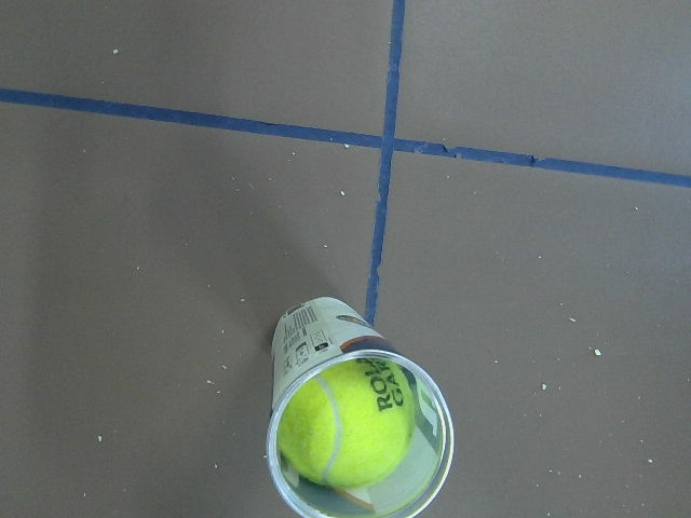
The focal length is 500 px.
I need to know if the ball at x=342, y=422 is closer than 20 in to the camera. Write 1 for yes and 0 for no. 1
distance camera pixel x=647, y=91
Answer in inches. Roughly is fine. Around 17 in.
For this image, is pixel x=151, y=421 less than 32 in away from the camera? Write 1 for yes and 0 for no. 1
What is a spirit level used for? It is used to check whether a surface is perfectly horizontal or vertical.
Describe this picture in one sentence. A bright yellow-green tennis ball sits inside an open, clear tube with a printed label, on a speckled brown surface crossed by blue lines.
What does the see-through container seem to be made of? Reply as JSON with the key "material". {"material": "plastic"}
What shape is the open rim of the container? Round, like a circle
